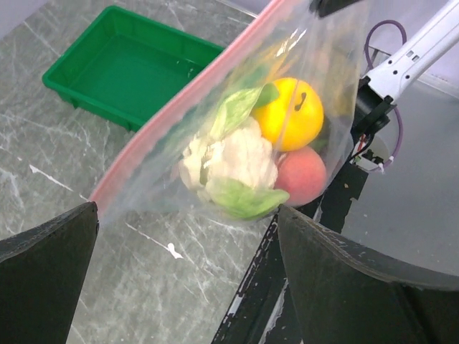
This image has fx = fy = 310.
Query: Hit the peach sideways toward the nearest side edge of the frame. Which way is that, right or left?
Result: right
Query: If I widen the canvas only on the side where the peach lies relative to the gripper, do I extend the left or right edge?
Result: right
